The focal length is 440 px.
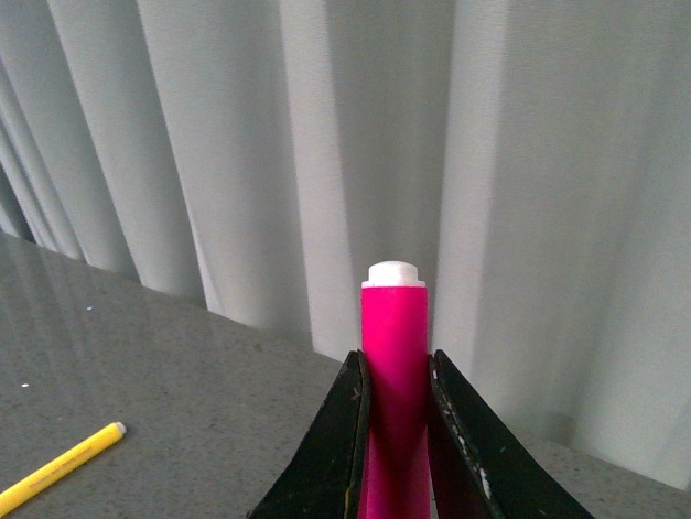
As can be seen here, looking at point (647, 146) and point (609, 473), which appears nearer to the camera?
point (647, 146)

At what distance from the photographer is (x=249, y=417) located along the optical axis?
1.323ft

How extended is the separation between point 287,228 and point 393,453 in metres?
0.413

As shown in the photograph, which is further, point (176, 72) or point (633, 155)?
point (176, 72)

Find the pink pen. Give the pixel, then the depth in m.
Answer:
(396, 311), 0.091 m

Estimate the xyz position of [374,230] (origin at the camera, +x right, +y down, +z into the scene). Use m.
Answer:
(0.026, -0.026, 0.402)

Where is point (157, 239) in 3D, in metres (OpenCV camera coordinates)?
(-0.245, -0.026, 0.571)

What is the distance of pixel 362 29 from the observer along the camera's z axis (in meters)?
0.327

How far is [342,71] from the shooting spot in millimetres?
332

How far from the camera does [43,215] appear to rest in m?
0.743

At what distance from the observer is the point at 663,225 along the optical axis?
0.899 ft

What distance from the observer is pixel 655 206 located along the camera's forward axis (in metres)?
0.285

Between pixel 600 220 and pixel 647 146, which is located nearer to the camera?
pixel 647 146

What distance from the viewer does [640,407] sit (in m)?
0.318

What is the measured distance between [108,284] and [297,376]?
363mm

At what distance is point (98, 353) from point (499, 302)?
1.446ft

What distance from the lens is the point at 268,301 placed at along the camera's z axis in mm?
527

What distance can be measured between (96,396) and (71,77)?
371mm
